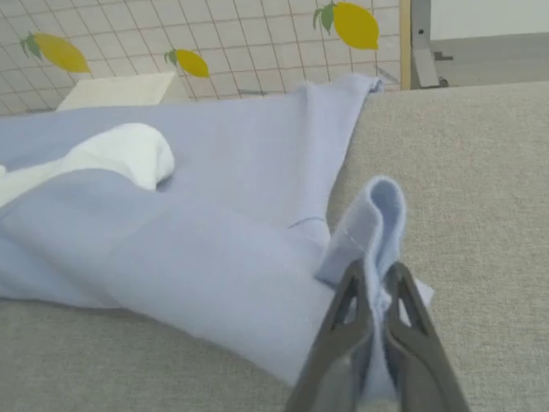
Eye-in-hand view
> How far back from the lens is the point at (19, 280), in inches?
9.0 in or so.
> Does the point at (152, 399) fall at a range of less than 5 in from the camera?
No
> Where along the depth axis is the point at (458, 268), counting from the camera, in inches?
Looks like 7.7 in.
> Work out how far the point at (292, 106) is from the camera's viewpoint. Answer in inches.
Close to 12.8 in.
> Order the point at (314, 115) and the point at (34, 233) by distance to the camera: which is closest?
It looks like the point at (34, 233) is nearer.
